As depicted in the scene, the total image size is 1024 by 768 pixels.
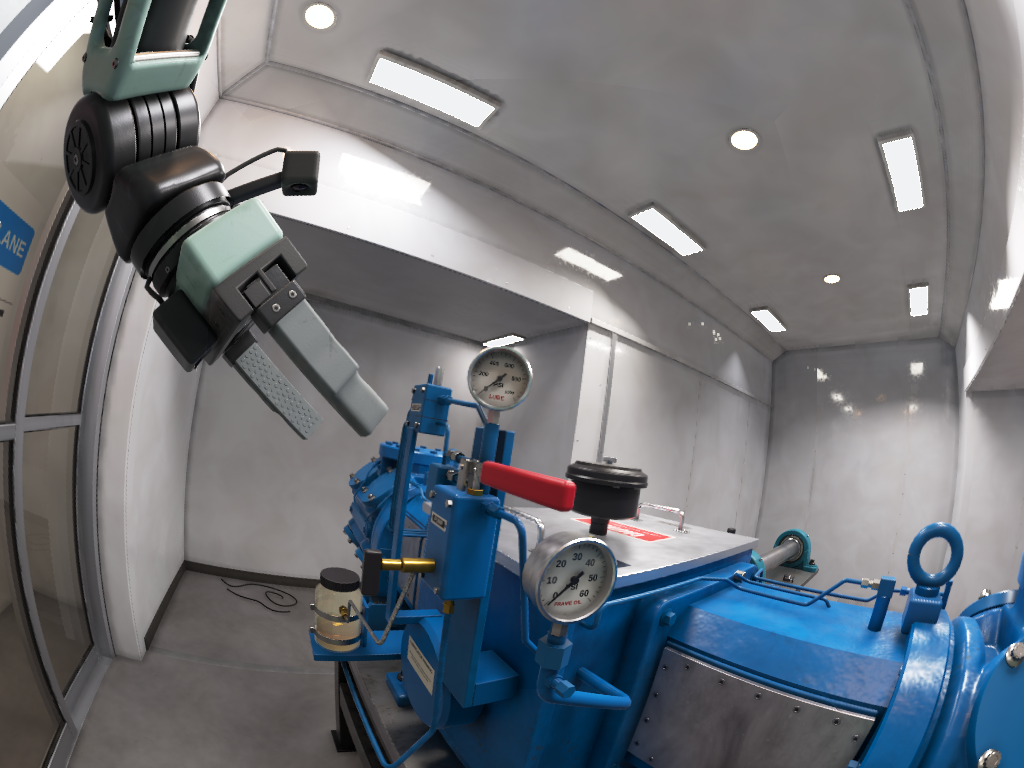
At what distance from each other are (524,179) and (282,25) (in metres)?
1.486

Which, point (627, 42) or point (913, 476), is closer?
point (627, 42)

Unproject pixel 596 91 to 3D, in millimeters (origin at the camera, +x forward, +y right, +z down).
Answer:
(1281, 354, -1225)

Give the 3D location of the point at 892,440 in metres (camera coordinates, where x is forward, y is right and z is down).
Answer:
(2.552, 3.840, 0.570)

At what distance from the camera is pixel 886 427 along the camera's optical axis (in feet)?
8.649

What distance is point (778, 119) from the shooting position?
1.108 meters

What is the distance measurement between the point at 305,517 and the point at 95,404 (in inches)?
67.65

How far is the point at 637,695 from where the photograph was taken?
1.304 ft

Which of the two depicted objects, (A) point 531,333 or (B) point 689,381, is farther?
(B) point 689,381

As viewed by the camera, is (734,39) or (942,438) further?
(942,438)

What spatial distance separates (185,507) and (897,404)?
6192 millimetres

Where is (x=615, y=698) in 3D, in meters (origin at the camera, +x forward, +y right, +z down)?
(0.299, 0.107, 0.325)

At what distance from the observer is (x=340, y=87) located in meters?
1.318

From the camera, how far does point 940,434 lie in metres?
2.079

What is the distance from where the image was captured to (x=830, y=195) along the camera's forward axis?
1399 mm

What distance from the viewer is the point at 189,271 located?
126mm

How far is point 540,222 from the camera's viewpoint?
2114 mm

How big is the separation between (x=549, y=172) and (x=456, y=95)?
70.9 cm

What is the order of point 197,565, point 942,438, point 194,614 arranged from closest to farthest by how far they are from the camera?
point 194,614 → point 197,565 → point 942,438

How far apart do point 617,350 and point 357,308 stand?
5.965 ft

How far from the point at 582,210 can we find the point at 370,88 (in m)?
1.376

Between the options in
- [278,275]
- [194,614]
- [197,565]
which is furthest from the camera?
[197,565]

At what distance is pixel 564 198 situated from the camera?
6.764 feet
